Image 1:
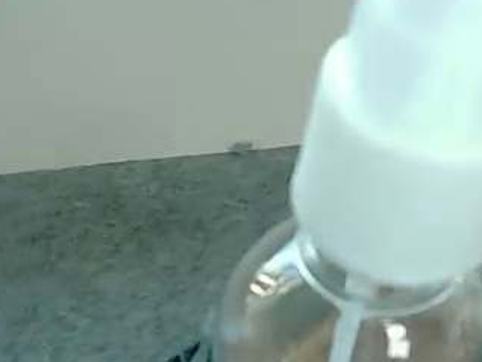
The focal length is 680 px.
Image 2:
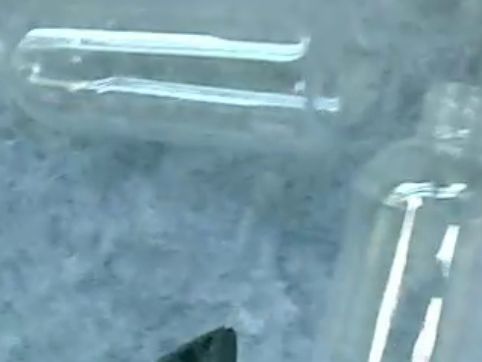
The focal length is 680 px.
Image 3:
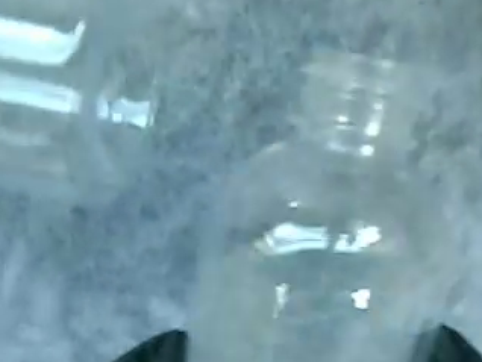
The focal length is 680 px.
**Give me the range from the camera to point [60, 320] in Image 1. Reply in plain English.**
That's 0.338m.

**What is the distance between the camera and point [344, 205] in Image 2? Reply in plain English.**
0.200m, roughly.

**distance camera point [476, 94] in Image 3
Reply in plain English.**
Roughly 0.128m from the viewpoint.

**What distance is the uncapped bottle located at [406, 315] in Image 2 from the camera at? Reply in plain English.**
Estimated at 0.193m.

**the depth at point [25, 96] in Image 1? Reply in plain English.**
Depth: 0.418m.

